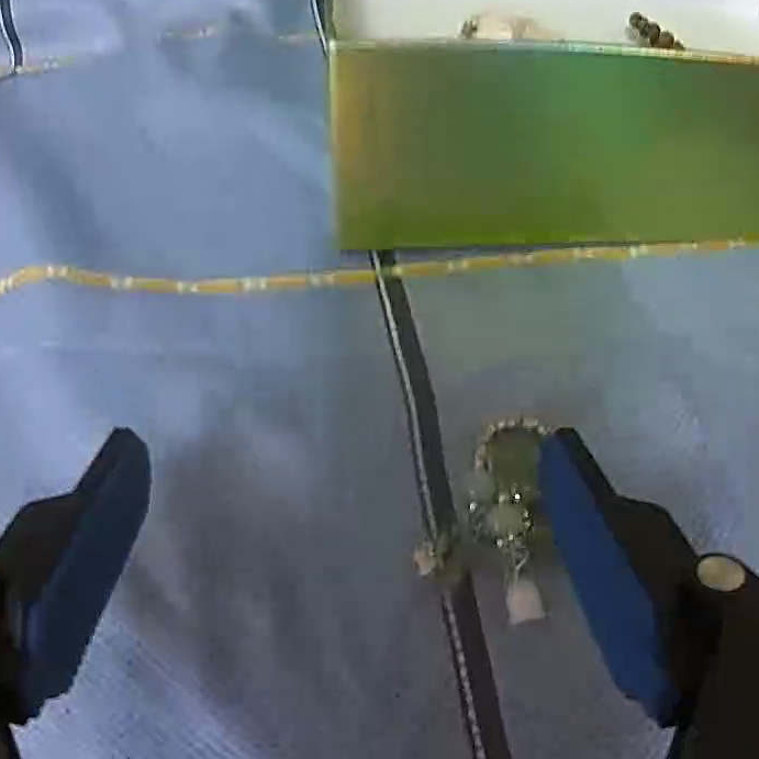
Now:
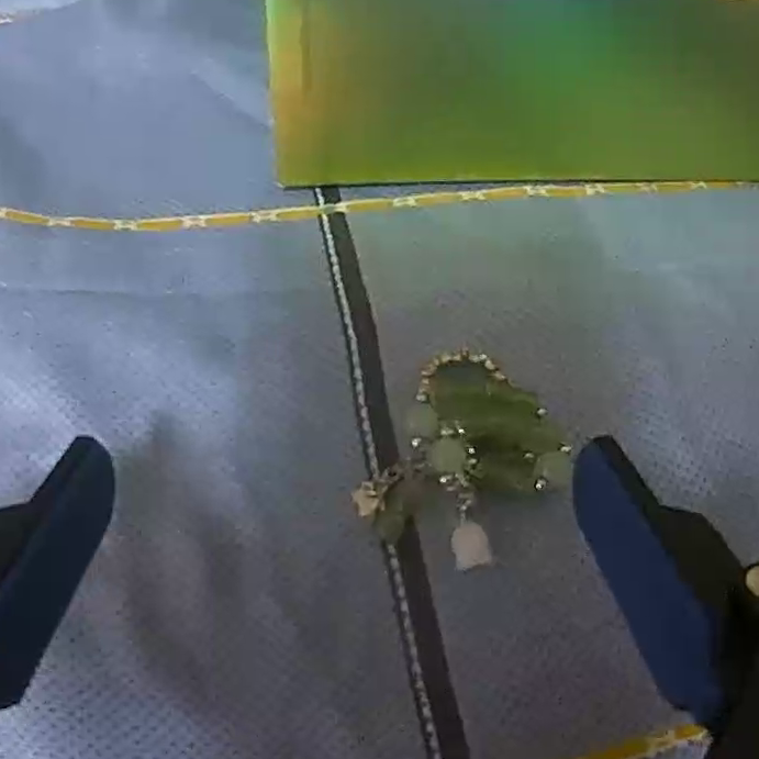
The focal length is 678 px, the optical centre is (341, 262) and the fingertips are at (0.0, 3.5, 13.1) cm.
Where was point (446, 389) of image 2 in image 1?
[502, 455]
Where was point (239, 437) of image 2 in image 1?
[304, 498]
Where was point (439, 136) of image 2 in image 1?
[493, 204]
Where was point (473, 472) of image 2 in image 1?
[528, 535]
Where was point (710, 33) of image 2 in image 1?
[753, 101]
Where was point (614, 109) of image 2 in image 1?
[660, 175]
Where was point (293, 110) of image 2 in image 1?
[353, 179]
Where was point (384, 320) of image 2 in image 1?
[442, 386]
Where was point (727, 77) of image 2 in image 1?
out of view
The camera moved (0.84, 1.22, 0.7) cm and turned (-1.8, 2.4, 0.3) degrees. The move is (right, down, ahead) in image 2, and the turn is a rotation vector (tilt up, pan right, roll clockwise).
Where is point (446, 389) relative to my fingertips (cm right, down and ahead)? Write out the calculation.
Match in image 1: (502, 455)
Lens distortion: too large to triangulate
Depth by eye: about 15.1 cm
Right of the camera = (x - centre x) * depth / focal length = (446 - 341) * 15.1 / 678 = 2.3 cm
Down from the camera = (y - centre y) * depth / focal length = (389 - 262) * 15.1 / 678 = 2.8 cm
From the fingertips = (right, down, depth) - fingertips = (2.3, 2.8, 15.1) - (0.0, 3.5, 13.1) = (2.3, -0.7, 2.0) cm
Would closing now pinch that exact spot? no
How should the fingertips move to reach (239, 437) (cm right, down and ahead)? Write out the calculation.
Match in image 1: (304, 498)
Lens distortion: too large to triangulate
Depth by eye: about 14.9 cm
Right of the camera: about -2.3 cm
Down from the camera: about 4.0 cm
From the fingertips = (right, down, depth) - fingertips = (-2.3, 4.0, 14.9) - (0.0, 3.5, 13.1) = (-2.3, 0.5, 1.8) cm
Would closing now pinch that exact spot? no
